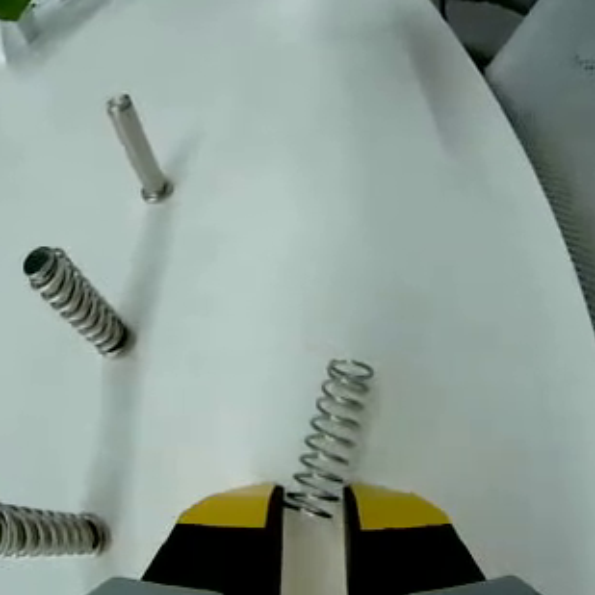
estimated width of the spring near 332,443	1.6 centimeters
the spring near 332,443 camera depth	13.1 centimeters
